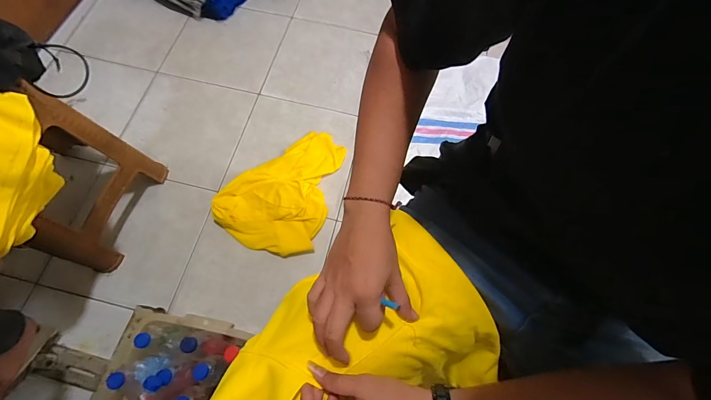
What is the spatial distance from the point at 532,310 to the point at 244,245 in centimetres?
80.9

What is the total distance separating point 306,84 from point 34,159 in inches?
31.65

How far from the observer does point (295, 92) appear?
1193 millimetres

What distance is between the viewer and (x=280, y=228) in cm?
100.0

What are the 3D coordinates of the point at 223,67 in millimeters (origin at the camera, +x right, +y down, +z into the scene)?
(-472, -477, 1210)

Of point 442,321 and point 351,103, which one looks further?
point 351,103

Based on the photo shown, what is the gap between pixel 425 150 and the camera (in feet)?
3.761

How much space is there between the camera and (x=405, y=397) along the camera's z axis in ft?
1.158

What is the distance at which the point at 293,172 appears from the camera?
1.064 m

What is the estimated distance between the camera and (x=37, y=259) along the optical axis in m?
0.976

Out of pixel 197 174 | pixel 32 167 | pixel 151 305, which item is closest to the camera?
pixel 32 167

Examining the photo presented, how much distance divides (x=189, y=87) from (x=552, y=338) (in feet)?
4.140

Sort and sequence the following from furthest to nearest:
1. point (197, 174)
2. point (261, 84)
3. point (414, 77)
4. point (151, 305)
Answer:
point (261, 84)
point (197, 174)
point (151, 305)
point (414, 77)

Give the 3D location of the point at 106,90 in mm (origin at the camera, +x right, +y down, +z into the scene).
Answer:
(-845, -372, 1145)

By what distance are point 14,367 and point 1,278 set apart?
0.808 feet

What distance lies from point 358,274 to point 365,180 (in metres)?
0.106

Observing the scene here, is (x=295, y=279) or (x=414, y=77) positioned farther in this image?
(x=295, y=279)

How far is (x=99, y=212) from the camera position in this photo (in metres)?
0.935

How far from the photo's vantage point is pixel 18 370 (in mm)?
808

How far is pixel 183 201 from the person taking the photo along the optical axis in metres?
1.046

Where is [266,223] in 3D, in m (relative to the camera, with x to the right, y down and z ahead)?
(-0.266, 0.070, 1.007)

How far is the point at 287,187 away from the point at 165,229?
38.0cm

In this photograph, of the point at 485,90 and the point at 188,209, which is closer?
the point at 188,209
